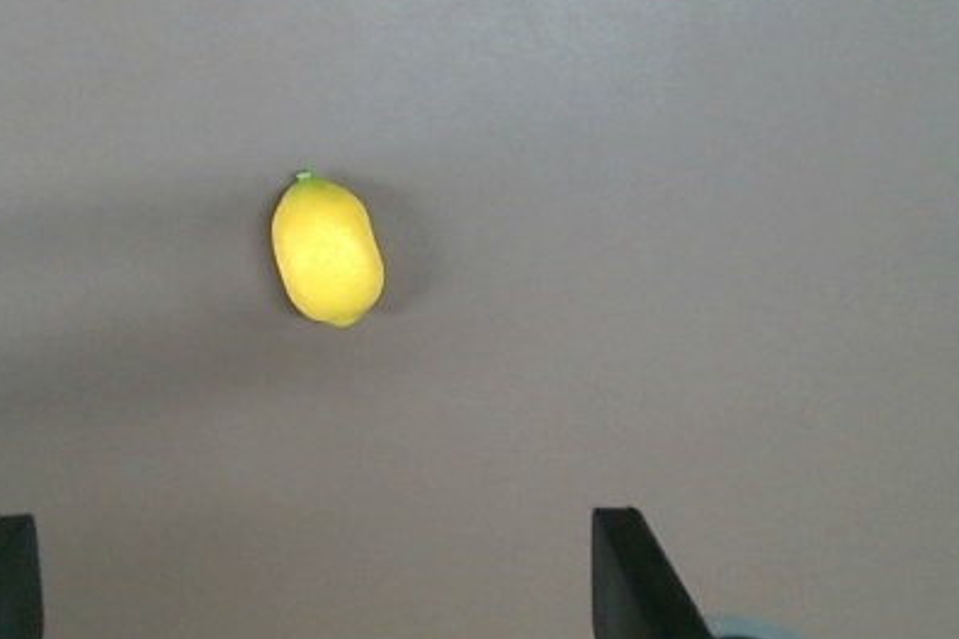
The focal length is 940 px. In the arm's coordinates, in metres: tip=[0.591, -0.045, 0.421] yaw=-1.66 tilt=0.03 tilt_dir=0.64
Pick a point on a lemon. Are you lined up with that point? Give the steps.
Lemon: at (321, 232)
Spot straight below the gripper: (368, 222)
Offset right in the image ~ -0.027 m
Offset up in the image ~ -0.003 m
Image right, in the arm's axes = (cos(yaw), sin(yaw)) = (cos(-1.66), sin(-1.66)) = (-0.089, -0.996)
Image up, in the arm's axes = (-sin(yaw), cos(yaw)) = (0.996, -0.089)
Move = offset right * image right + offset up * image up = -0.027 * (-0.089, -0.996) + (-0.003) * (0.996, -0.089) = (-0.001, 0.027) m
New position = tip + move = (0.591, -0.045) + (-0.001, 0.027) = (0.590, -0.018) m
Length of the move = sqrt((-0.001)**2 + 0.027**2) = 0.027 m
Lined up (within 0.02 m)? 0.027 >= 0.02, so no
